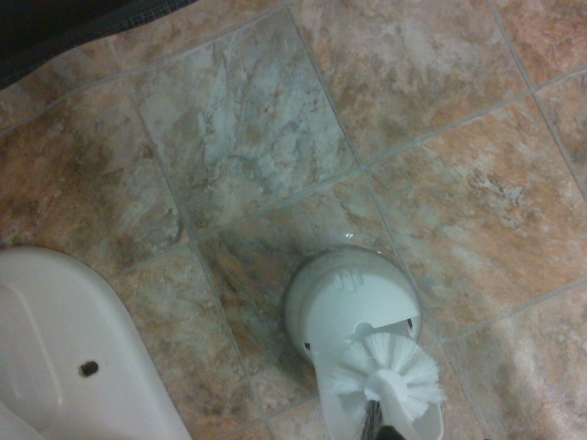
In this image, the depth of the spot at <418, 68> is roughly 59.3 cm.
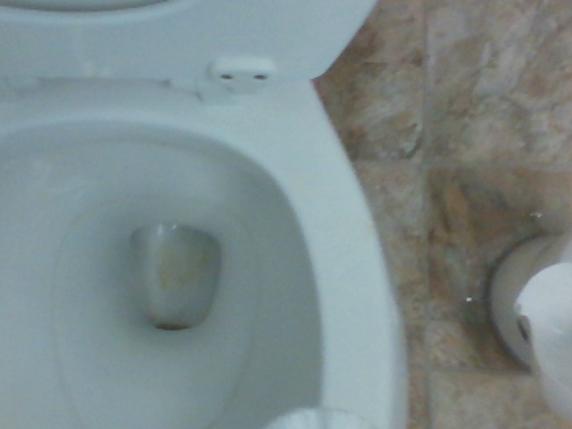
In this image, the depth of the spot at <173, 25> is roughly 52.5 cm.
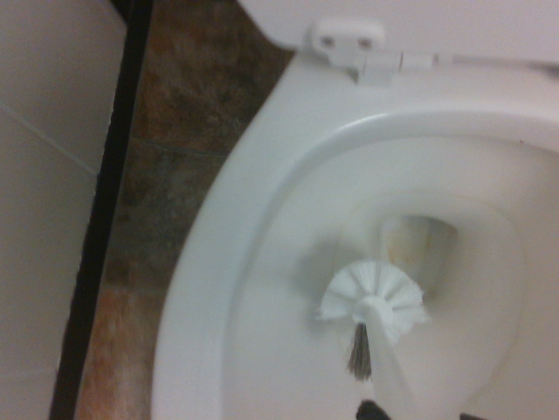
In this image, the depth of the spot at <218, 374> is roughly 29.4 cm.
